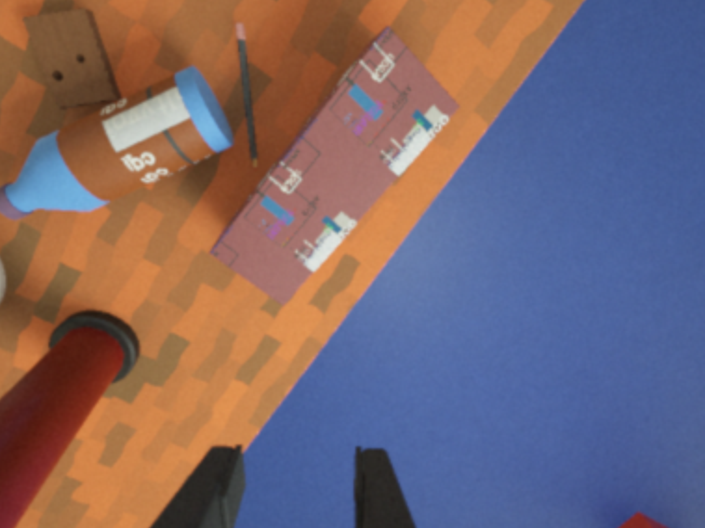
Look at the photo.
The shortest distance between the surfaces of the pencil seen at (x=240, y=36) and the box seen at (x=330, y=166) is 10 millimetres.
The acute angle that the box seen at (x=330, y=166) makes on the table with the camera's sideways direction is 48 deg.
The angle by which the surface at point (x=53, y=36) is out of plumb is 90 deg.
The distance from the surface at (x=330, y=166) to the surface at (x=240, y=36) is 147 millimetres.
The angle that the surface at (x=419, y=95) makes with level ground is 0 deg.
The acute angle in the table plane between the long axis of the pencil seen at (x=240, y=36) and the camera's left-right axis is 89 deg.
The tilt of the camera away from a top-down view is 21 deg.
